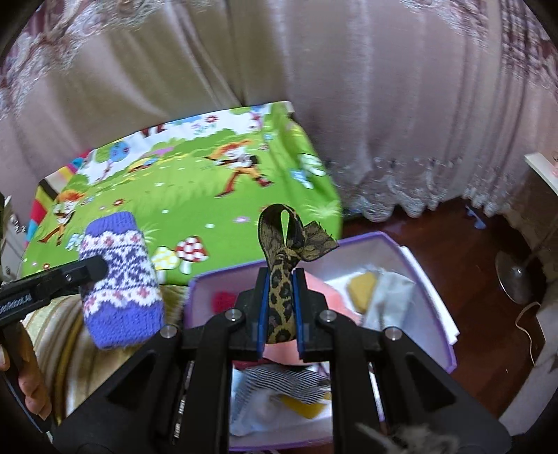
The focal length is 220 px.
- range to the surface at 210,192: 42 cm
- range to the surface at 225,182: 45 cm
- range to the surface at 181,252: 32 cm
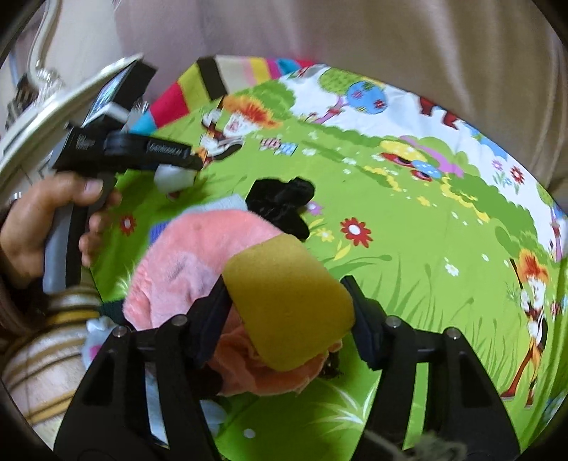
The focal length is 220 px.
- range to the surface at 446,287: 18 cm
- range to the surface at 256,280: 10 cm
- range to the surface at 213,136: 35 cm
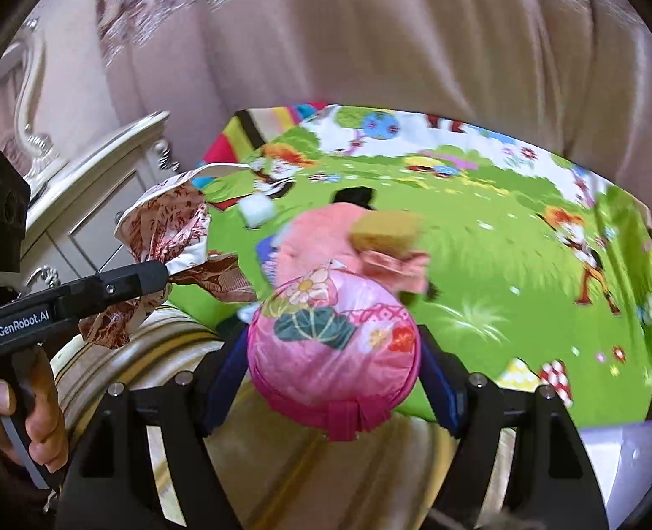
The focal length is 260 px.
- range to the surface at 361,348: 9 cm
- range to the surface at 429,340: 10 cm
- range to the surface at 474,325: 24 cm
